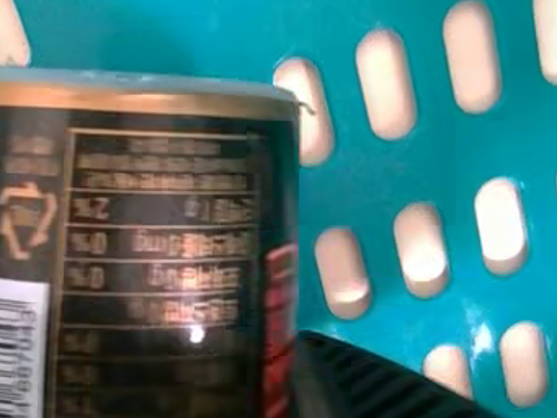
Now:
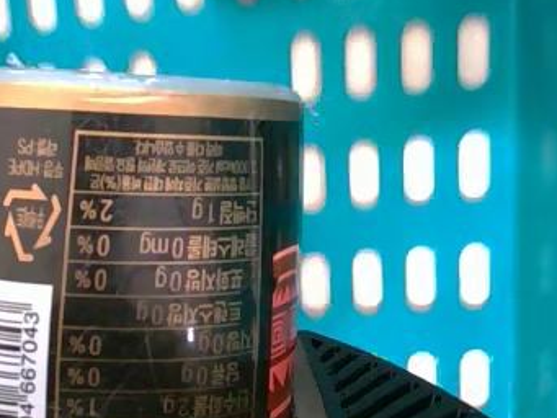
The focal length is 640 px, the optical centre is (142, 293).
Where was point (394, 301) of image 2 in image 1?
[436, 109]
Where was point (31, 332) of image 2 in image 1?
moved
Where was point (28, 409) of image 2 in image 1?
moved
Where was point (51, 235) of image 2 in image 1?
moved
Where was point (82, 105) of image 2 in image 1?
moved
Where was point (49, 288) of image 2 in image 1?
moved
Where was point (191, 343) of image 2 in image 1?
moved
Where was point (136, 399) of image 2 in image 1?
moved
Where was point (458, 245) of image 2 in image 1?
out of view
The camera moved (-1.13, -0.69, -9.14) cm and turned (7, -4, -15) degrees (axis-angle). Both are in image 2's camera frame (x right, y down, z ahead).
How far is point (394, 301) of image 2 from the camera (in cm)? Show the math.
In image 1: (436, 109)
Lens distortion: small
With the camera's turn undone = (436, 109) rotated by (-7, 4, 15) degrees = (514, 274)
Shift in x = 514 - 394 = 120 px
Pixels from centre = 514 - 142 = 372 px
Depth = (focal length * move right - pixels from centre * move ahead) / shift = (640 * (-1.13) - 372 * (-9.14)) / 120 = (-723.2 - (-3400.08)) / 120 = 2676.88 / 120 = 22.3 cm
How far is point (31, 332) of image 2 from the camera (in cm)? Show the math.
In image 1: it moved, so can't triangulate
Estimated depth ~ 8.2 cm
